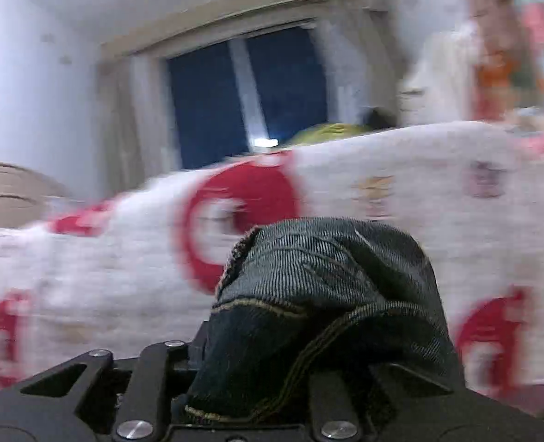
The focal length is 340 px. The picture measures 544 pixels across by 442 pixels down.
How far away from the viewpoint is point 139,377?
71mm

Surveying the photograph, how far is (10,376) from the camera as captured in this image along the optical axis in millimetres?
590

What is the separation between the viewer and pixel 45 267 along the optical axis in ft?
2.029

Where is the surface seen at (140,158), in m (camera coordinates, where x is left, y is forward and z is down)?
(1.016, 2.549, -0.504)

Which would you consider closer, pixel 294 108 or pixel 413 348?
pixel 413 348

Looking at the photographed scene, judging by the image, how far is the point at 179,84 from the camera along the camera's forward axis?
283.8cm

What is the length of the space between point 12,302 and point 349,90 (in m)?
2.598

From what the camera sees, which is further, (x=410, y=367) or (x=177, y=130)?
(x=177, y=130)

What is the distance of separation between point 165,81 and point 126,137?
674 mm

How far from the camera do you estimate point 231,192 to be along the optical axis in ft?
1.807

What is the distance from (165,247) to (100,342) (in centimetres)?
22.2

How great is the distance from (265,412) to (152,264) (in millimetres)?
518

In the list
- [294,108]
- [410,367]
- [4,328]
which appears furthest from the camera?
[294,108]

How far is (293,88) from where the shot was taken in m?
2.784

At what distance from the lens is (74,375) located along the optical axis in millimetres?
71

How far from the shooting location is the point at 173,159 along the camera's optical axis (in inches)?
105.03

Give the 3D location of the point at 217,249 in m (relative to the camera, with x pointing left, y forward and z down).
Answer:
(0.085, 0.533, 0.044)

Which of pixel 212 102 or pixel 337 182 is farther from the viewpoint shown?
pixel 212 102

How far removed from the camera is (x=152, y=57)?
108.50 inches

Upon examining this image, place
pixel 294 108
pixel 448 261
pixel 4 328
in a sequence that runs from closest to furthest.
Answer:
pixel 448 261
pixel 4 328
pixel 294 108

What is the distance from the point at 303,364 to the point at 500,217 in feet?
1.697

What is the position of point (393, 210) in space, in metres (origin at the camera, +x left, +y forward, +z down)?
(-0.183, 0.498, -0.017)

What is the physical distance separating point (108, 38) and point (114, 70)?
0.382 metres
